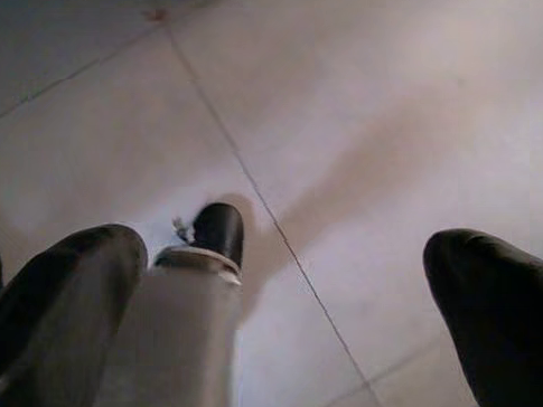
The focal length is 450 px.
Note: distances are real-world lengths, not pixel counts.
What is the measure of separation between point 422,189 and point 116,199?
41.6 cm

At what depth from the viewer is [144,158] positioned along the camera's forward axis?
1.986 feet

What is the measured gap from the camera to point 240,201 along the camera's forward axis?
24.29 inches

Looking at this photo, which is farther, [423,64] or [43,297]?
[423,64]

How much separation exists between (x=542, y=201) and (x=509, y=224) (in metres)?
0.05

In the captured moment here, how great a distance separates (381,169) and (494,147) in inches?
6.23

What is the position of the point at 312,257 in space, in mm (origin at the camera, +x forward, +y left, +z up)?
(627, -55, -74)

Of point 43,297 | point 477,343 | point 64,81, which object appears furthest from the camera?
point 64,81

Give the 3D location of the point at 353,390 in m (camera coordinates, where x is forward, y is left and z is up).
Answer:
(0.641, -0.112, -0.260)

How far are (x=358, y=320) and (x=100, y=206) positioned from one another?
387 mm

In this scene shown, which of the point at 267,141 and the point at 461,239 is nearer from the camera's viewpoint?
the point at 461,239

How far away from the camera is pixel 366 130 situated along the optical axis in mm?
622

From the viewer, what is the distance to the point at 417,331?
64.1cm

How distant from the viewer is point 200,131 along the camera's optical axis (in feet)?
2.00

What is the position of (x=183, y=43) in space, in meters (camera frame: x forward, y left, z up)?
(0.601, 0.119, 0.216)

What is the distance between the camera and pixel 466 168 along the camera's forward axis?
0.64 meters

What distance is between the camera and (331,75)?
616mm

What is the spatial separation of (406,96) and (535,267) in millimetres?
586

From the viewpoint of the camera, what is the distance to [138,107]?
0.60 meters

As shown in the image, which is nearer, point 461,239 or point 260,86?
point 461,239

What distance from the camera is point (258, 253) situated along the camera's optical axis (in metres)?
0.62

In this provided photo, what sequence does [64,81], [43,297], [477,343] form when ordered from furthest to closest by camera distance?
[64,81], [477,343], [43,297]

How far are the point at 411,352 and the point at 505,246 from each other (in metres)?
0.61
